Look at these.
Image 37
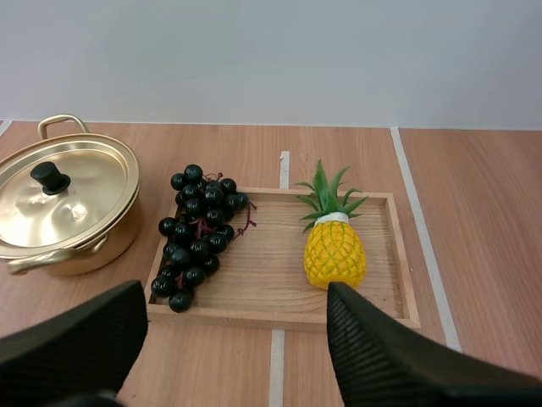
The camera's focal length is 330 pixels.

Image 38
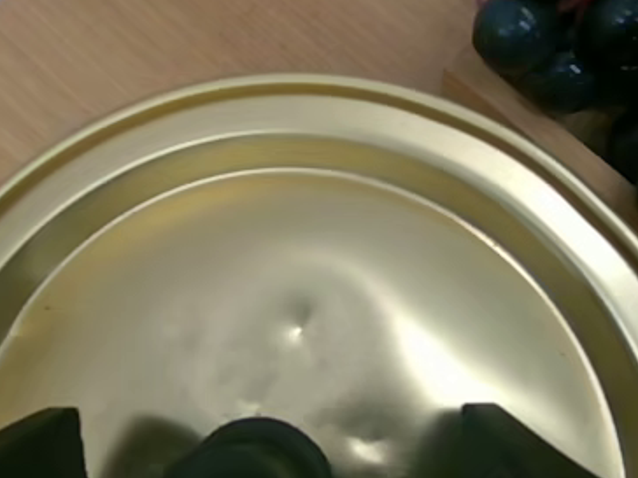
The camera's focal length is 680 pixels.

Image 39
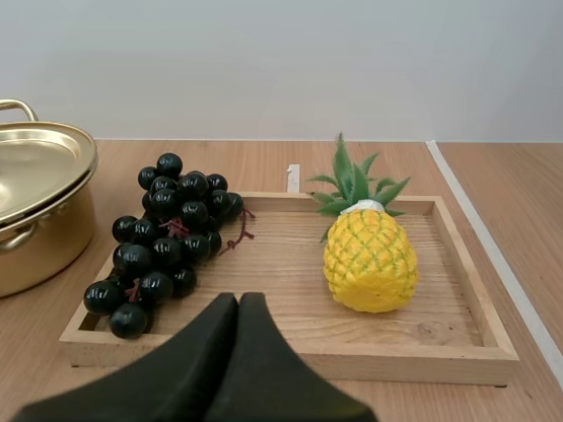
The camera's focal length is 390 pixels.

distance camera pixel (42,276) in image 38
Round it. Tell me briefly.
Roughly 6 inches.
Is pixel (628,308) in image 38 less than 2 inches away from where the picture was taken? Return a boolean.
False
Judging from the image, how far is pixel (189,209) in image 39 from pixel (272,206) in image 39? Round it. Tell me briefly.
roughly 3 inches
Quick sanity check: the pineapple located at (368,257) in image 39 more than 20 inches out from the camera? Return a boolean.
False
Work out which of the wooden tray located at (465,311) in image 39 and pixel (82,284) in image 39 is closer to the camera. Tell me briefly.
Looks like the wooden tray located at (465,311) in image 39.
